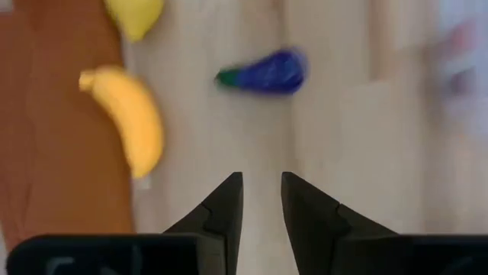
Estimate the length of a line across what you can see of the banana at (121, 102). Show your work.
Real size ≈ 9.2 cm
Endpoints: (101, 67), (157, 161)
Size in the image = √((157 − 101)² + (161 − 67)²) = 109 px
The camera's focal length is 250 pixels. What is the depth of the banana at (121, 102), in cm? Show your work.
Distance from the camera = focal length × real size / size in the image = 250 × 9.2 / 109 = 21.1 cm
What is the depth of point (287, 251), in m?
0.24
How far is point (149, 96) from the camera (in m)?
0.21
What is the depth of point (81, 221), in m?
0.23
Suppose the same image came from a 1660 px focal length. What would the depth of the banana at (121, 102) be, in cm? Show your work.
Distance from the camera = focal length × real size / size in the image = 1660 × 9.2 / 109 = 140.1 cm
